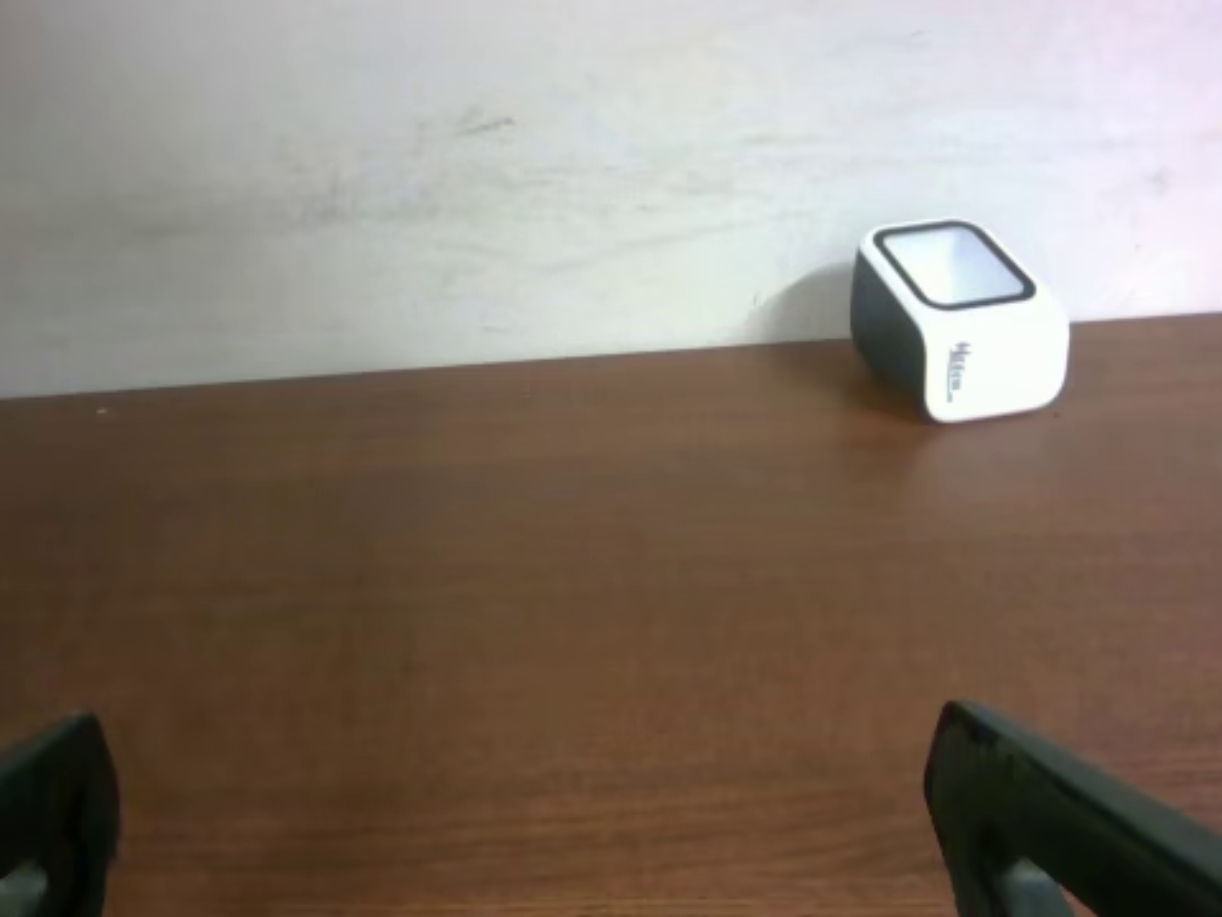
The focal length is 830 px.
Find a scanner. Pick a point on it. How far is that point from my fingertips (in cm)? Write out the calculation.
Where the fingertips would meet: pixel (519, 753), depth ~ 9.5 cm
Scanner: pixel (958, 317), depth ~ 47.4 cm
Ahead = object depth - fingertip depth = 47.4 - 9.5 = 37.9 cm
Right of the fingertips ~ 24.9 cm
Down from the fingertips ~ -11.6 cm
Total distance = sqrt(ahead**2 + right**2 + down**2) = sqrt(37.9**2 + 24.9**2 + (-11.6)**2) = 46.8 cm
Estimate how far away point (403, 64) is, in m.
0.546
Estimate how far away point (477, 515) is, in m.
0.458
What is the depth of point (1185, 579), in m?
0.361
